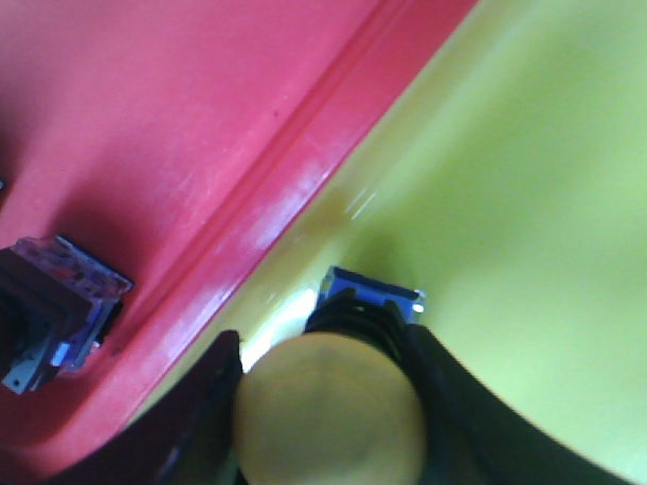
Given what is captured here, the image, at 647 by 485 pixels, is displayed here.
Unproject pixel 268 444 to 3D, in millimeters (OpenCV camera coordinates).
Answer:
(-10, 35, 93)

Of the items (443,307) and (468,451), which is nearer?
(468,451)

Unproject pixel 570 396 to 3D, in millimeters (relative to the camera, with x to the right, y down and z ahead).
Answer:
(79, 49, 170)

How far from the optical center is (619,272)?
16.1 centimetres

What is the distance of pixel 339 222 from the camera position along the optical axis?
0.169m

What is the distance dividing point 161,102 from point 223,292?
0.069 meters

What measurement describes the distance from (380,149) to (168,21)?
79mm

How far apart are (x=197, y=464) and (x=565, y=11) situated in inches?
5.93

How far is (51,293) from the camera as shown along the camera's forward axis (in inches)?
5.93

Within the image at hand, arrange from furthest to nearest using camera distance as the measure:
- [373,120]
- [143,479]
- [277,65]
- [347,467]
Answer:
[277,65] → [373,120] → [347,467] → [143,479]

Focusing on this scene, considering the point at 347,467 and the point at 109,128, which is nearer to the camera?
the point at 347,467

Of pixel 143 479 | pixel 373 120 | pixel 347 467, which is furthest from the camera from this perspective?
pixel 373 120

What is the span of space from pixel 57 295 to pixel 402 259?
10.4 centimetres

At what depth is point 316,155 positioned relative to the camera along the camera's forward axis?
0.137m

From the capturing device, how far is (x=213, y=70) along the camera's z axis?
0.166 m

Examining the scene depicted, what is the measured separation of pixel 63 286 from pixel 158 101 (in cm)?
6.5

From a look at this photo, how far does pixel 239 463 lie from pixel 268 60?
0.387 ft

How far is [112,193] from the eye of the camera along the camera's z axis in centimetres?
17.8

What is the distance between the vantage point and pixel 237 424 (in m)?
0.096

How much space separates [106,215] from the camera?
17.9cm

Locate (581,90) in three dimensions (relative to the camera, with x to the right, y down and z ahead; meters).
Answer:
(0.075, -0.044, 0.153)

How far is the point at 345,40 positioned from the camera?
158 millimetres

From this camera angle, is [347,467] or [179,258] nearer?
[347,467]
